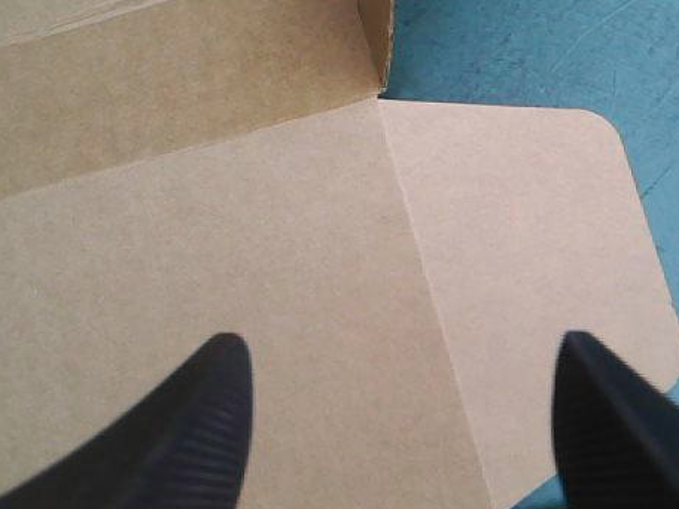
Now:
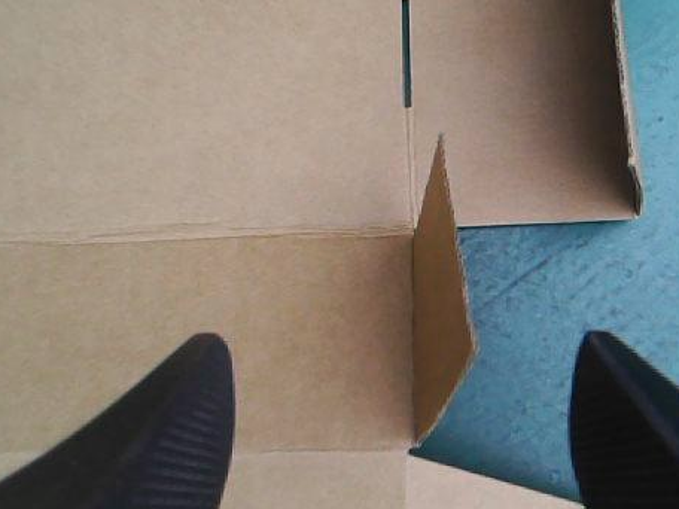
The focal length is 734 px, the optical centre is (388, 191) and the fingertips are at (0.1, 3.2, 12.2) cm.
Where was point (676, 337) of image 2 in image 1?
out of view
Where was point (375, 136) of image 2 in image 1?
out of view
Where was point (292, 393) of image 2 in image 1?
[264, 87]
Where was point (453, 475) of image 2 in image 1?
[422, 107]
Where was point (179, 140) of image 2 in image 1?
out of view
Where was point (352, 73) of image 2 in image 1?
out of view
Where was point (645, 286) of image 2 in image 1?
out of view
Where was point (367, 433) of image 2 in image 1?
[338, 95]
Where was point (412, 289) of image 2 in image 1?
out of view
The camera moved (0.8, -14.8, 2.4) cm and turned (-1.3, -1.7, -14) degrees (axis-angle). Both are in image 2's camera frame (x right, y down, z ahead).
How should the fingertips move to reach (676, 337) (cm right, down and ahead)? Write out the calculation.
Match in image 1: out of view, so can't triangulate
Depth ≈ 32.5 cm
Right of the camera ≈ 12.6 cm
Down from the camera ≈ 6.4 cm
Offset = (right, down, depth) - fingertips = (12.6, 6.4, 32.5) - (0.1, 3.2, 12.2) = (12.5, 3.2, 20.3) cm
If I closed now, would that point be between the fingertips? no
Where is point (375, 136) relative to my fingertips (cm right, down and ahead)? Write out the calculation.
Match in image 1: out of view, so can't triangulate
Depth ≈ 35.0 cm
Right of the camera = (x - centre x) · depth / focal length = (375 - 388) · 35.0 / 734 = -0.6 cm
Down from the camera = (y - centre y) · depth / focal length = (136 - 191) · 35.0 / 734 = -2.6 cm
Offset = (right, down, depth) - fingertips = (-0.6, -2.6, 35.0) - (0.1, 3.2, 12.2) = (-0.7, -5.8, 22.8) cm
If I closed now, would that point be between the fingertips? no
